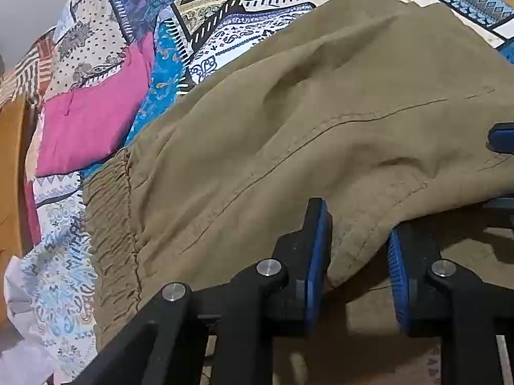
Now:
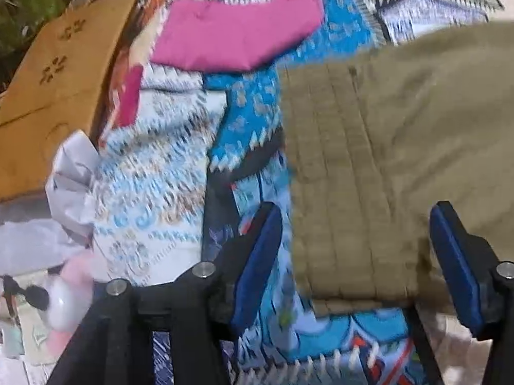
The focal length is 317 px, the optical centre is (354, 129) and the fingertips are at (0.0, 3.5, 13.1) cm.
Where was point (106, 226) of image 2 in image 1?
[49, 338]
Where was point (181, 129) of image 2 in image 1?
[70, 235]
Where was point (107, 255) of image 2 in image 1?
[58, 361]
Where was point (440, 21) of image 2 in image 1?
[247, 41]
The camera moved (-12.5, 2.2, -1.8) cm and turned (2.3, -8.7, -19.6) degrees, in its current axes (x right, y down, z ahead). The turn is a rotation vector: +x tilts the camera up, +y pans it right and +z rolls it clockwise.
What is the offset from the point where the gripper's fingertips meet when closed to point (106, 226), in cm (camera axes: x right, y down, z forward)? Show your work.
Match in image 1: (49, 338)
Lens distortion: too large to triangulate
Estimated depth ≈ 20.9 cm
Right of the camera ≈ -22.3 cm
Down from the camera ≈ 8.8 cm
From the fingertips = (right, down, depth) - fingertips = (-22.3, 8.8, 20.9) - (0.0, 3.5, 13.1) = (-22.3, 5.3, 7.8) cm
If I closed now, would that point be between the fingertips? no
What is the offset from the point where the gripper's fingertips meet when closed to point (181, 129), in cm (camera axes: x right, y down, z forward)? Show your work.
Match in image 1: (70, 235)
Lens distortion: too large to triangulate
Estimated depth ≈ 29.5 cm
Right of the camera ≈ -18.1 cm
Down from the camera ≈ 0.0 cm
From the fingertips = (right, down, depth) - fingertips = (-18.1, 0.0, 29.5) - (0.0, 3.5, 13.1) = (-18.1, -3.5, 16.4) cm
If I closed now, would that point be between the fingertips? no
